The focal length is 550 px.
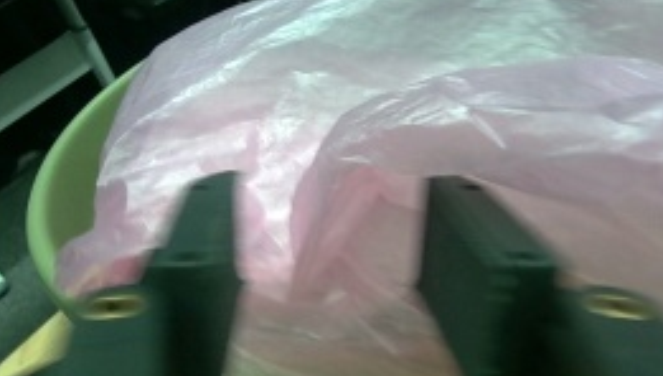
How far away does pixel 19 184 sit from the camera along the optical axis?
1.93 m

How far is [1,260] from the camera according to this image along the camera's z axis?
160.8cm

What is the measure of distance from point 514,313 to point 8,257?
1.85 metres

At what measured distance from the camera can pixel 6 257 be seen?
161.0 centimetres

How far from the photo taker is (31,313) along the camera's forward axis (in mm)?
1402

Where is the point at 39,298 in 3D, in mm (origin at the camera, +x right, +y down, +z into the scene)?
(-804, 304, 1442)

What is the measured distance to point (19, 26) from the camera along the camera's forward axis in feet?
5.92

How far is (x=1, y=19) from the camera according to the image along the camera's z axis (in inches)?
69.05

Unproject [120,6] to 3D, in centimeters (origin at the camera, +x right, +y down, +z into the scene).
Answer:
(-73.4, -63.0, 188.3)

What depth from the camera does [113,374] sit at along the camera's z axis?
57 mm

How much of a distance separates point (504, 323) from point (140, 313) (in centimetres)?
4.8

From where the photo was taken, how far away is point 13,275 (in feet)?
5.05

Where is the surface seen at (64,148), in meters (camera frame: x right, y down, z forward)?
(-0.115, -0.017, 0.229)

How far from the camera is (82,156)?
0.775ft
